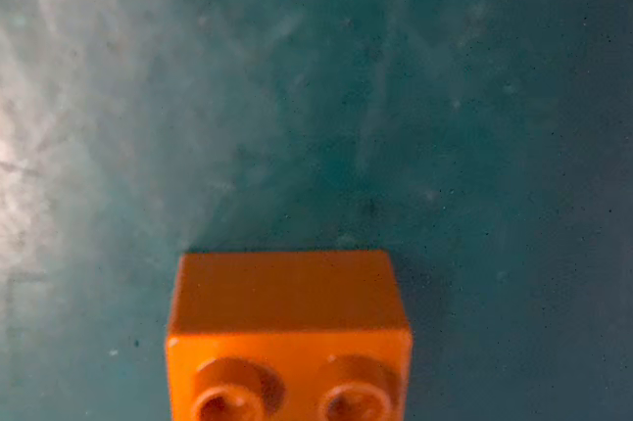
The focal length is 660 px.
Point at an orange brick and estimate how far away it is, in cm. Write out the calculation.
Pixel: (291, 336)
Endpoints: (165, 349), (410, 345)
Apparent size = sqrt((410 - 165)^2 + (349 - 345)^2) = 245 px
True size ≈ 3.2 cm
Distance from the camera = focal length * true size / apparent size = 660 * 3.2 / 245 = 8.6 cm
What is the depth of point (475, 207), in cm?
9.8
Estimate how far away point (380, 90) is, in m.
0.089
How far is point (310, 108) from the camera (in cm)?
9.0
